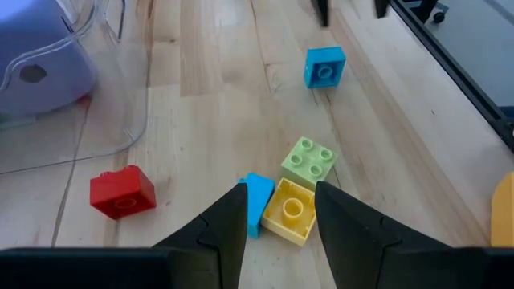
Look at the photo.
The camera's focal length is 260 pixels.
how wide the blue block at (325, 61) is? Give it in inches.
Roughly 1.4 inches.
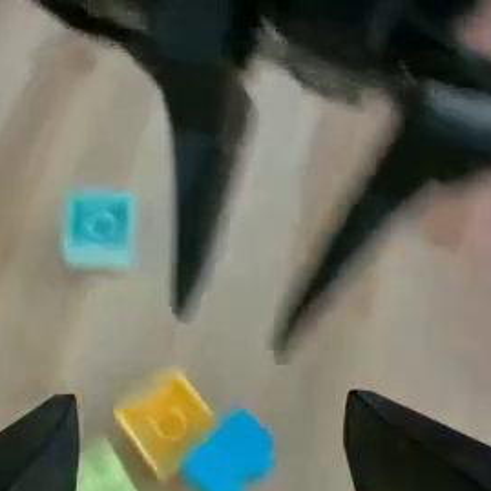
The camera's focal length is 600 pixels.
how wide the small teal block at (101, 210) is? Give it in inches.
Roughly 1.2 inches.
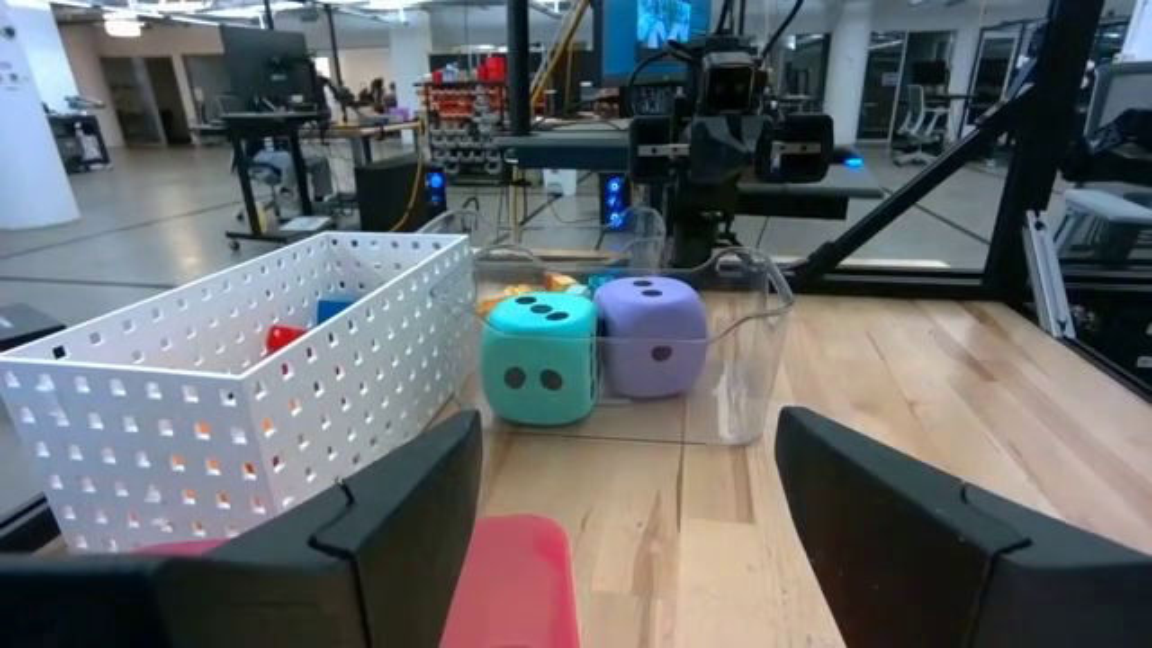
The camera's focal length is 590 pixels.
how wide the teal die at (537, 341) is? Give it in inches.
Roughly 3.2 inches.
